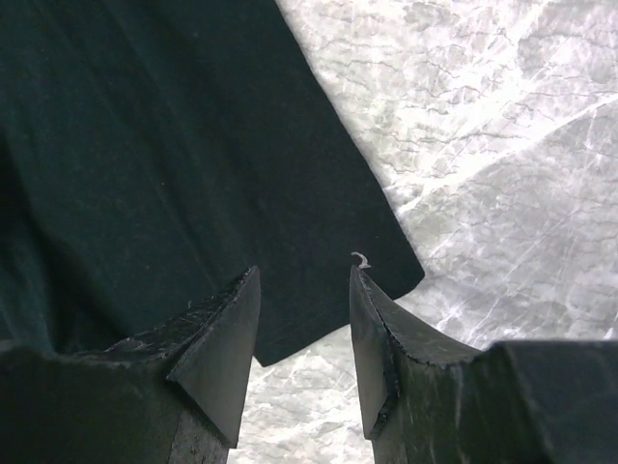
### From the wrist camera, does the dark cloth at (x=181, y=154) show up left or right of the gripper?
left

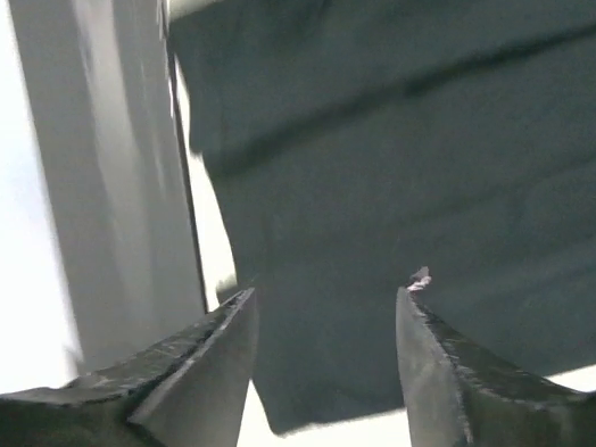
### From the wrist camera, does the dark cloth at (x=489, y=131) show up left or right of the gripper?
right

